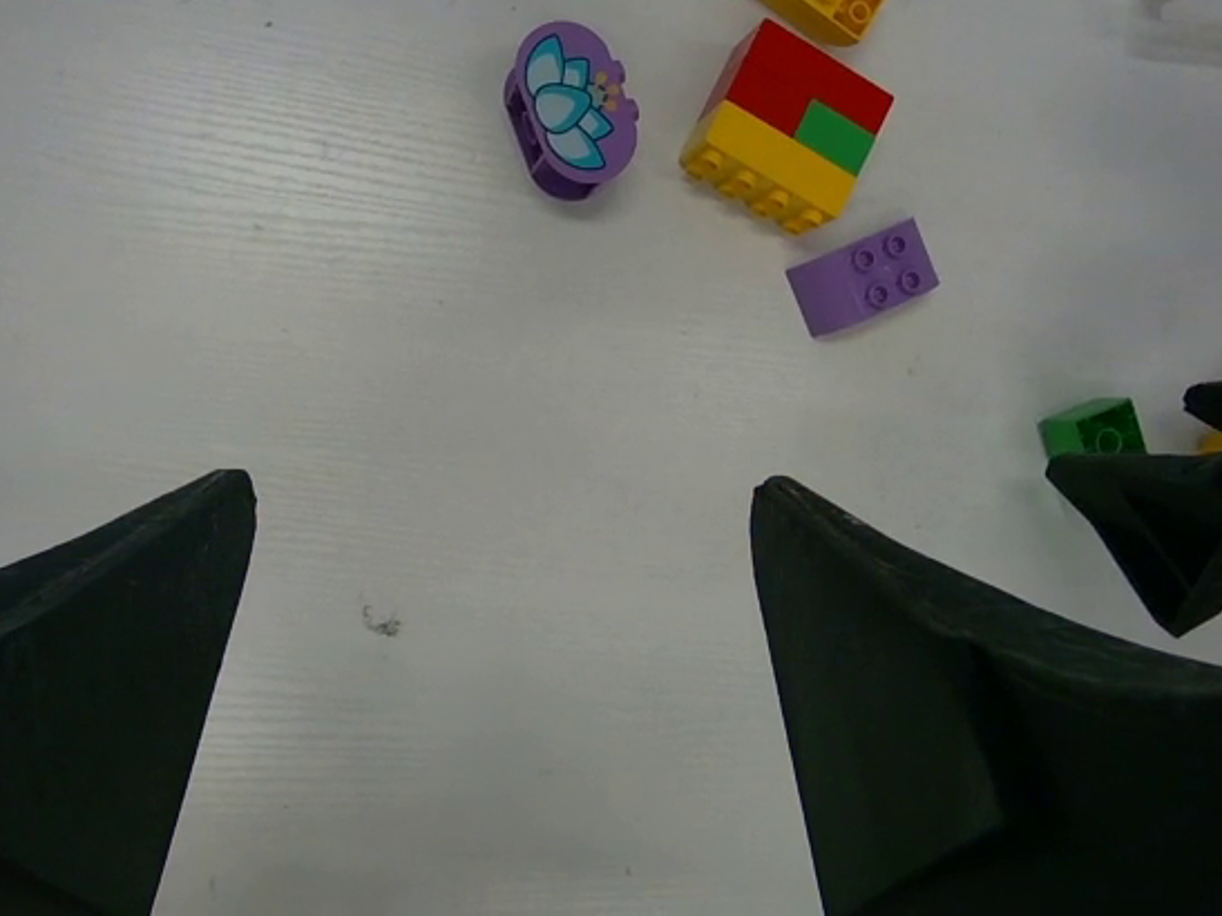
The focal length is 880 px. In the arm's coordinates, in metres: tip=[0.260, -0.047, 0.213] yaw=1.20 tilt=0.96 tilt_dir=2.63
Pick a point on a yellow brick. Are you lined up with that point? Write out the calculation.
Yellow brick: pixel (756, 166)
Spot straight below the gripper: (414, 466)
Offset right in the image: about 0.128 m
Offset up in the image: about 0.117 m
Image right, in the arm's axes = (cos(yaw), sin(yaw)) = (cos(1.20), sin(1.20)) = (0.362, 0.932)
Image up, in the arm's axes = (-sin(yaw), cos(yaw)) = (-0.932, 0.362)
Move = offset right * image right + offset up * image up = 0.128 * (0.362, 0.932) + 0.117 * (-0.932, 0.362) = (-0.063, 0.162) m
Target = tip + move = (0.260, -0.047) + (-0.063, 0.162) = (0.197, 0.115) m
Distance to move = sqrt((-0.063)^2 + 0.162^2) = 0.174 m
Lined up (within 0.02 m)? 0.174 >= 0.02, so no
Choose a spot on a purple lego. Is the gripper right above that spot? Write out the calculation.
Purple lego: pixel (861, 280)
Spot straight below the gripper: (414, 466)
Offset right in the image: about 0.180 m
Offset up in the image: about 0.078 m
Image right, in the arm's axes = (cos(yaw), sin(yaw)) = (cos(1.20), sin(1.20)) = (0.362, 0.932)
Image up, in the arm's axes = (-sin(yaw), cos(yaw)) = (-0.932, 0.362)
Move = offset right * image right + offset up * image up = 0.180 * (0.362, 0.932) + 0.078 * (-0.932, 0.362) = (-0.008, 0.196) m
Target = tip + move = (0.260, -0.047) + (-0.008, 0.196) = (0.252, 0.149) m
Distance to move = sqrt((-0.008)^2 + 0.196^2) = 0.196 m
Lined up (within 0.02 m)? 0.196 >= 0.02, so no
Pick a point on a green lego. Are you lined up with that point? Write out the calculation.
Green lego: pixel (1100, 425)
Spot straight below the gripper: (414, 466)
Offset right in the image: about 0.296 m
Offset up in the image: about 0.019 m
Image right, in the arm's axes = (cos(yaw), sin(yaw)) = (cos(1.20), sin(1.20)) = (0.362, 0.932)
Image up, in the arm's axes = (-sin(yaw), cos(yaw)) = (-0.932, 0.362)
Move = offset right * image right + offset up * image up = 0.296 * (0.362, 0.932) + 0.019 * (-0.932, 0.362) = (0.089, 0.283) m
Target = tip + move = (0.260, -0.047) + (0.089, 0.283) = (0.349, 0.236) m
Distance to move = sqrt(0.089^2 + 0.283^2) = 0.297 m
Lined up (within 0.02 m)? 0.297 >= 0.02, so no
